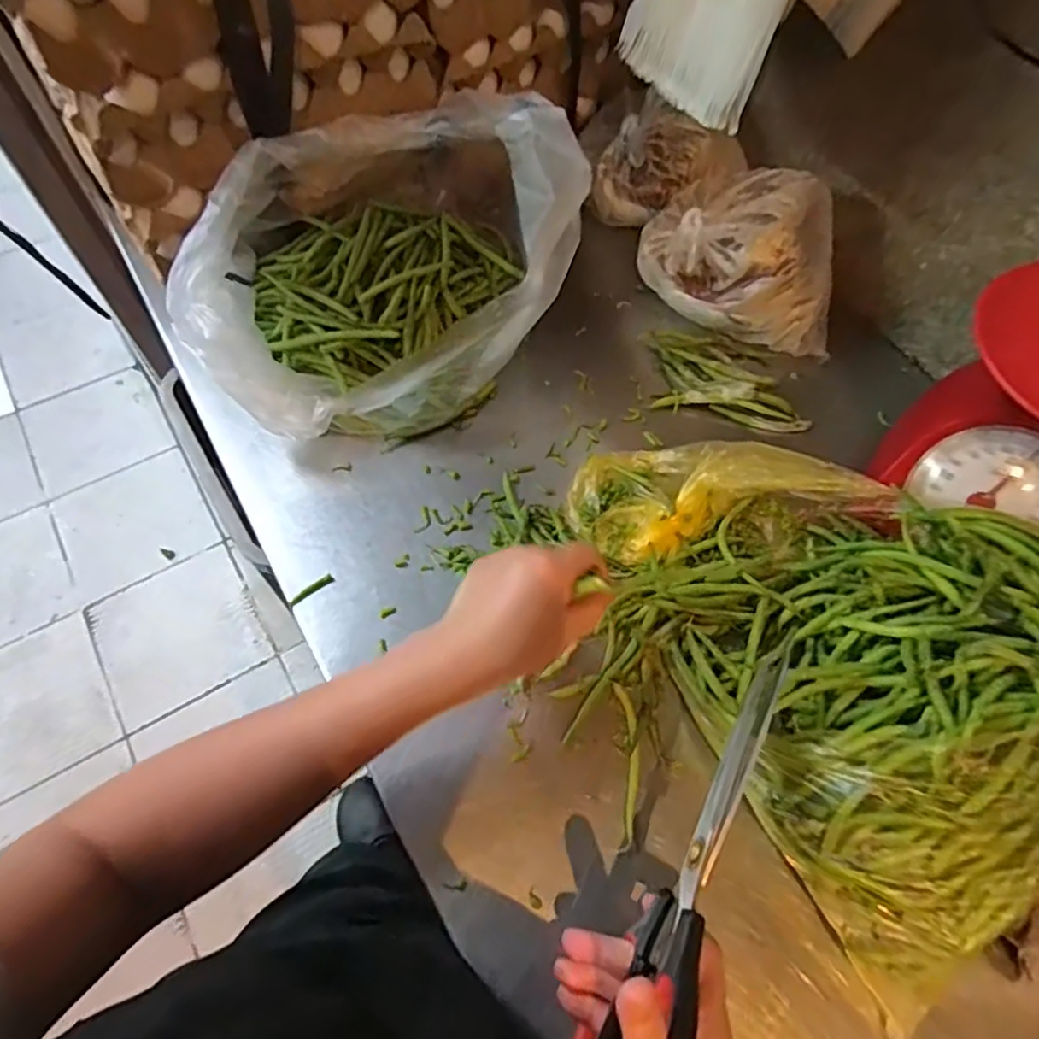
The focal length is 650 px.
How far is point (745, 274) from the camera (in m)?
0.529
